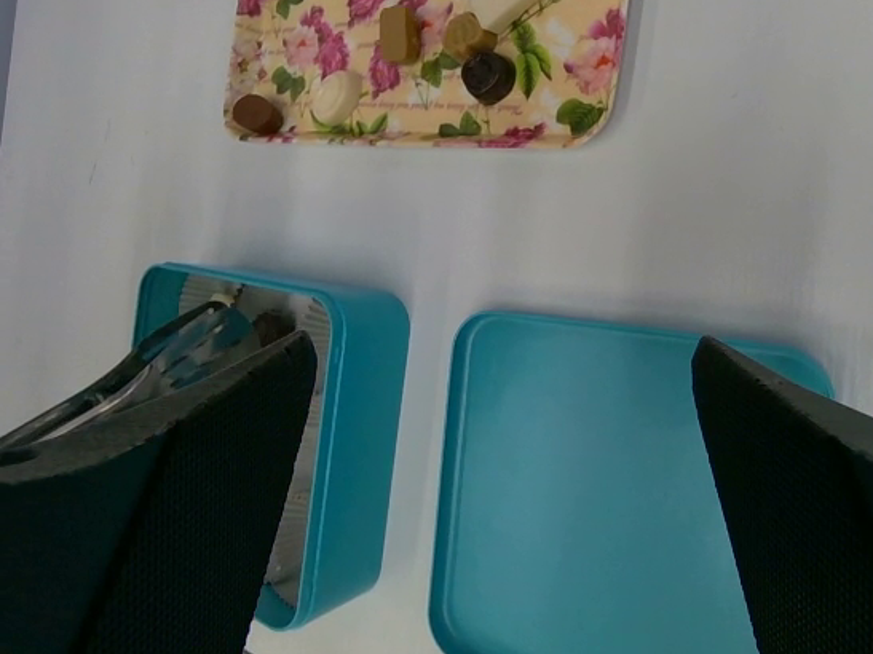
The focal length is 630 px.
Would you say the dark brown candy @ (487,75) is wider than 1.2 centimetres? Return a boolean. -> true
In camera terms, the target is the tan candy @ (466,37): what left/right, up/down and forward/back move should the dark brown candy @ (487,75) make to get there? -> left by 1.1 centimetres, then up by 2.2 centimetres, then forward by 0.6 centimetres
